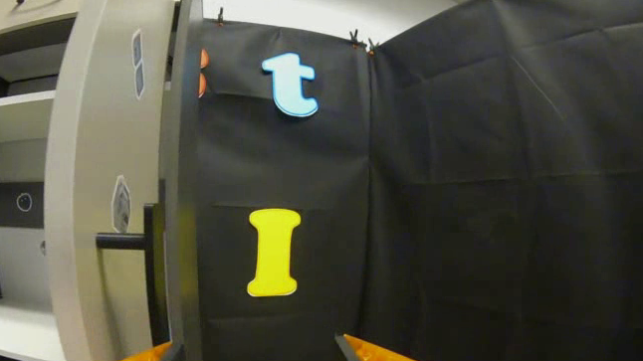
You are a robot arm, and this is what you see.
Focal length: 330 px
Could you estimate how far pixel x=218, y=88 is from the camera? Roughly is fine. around 97 cm
Measure pixel x=491, y=60 to the black cloth wall seen at x=510, y=183, straight line. Roughly is fine. around 37 cm
distance from pixel x=300, y=141 to pixel x=298, y=2? Roughly is fine. around 81 cm
